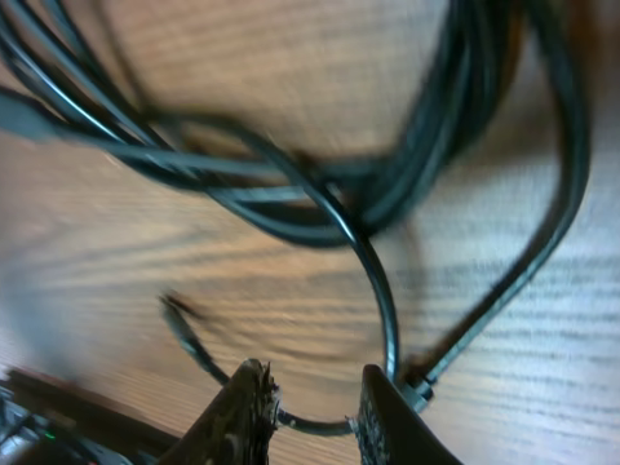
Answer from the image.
Question: Order the point at (242, 208) and the point at (292, 146) by distance to the camera: which is closest?
Answer: point at (292, 146)

Question: Check whether the point at (308, 261) lies at a greater depth than the point at (249, 286). Answer yes or no.
Answer: no

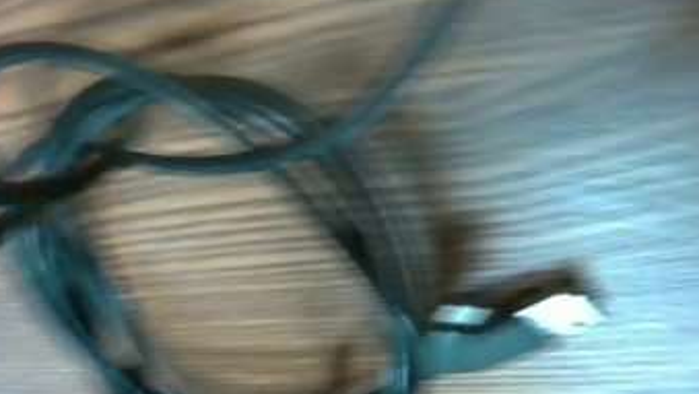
Question: Order the point at (656, 310) and the point at (114, 139) by distance to the camera: which is closest?
Answer: point at (656, 310)

Question: Check whether the point at (341, 374) lies at a greater depth than the point at (460, 54). Answer yes or no.
Answer: yes

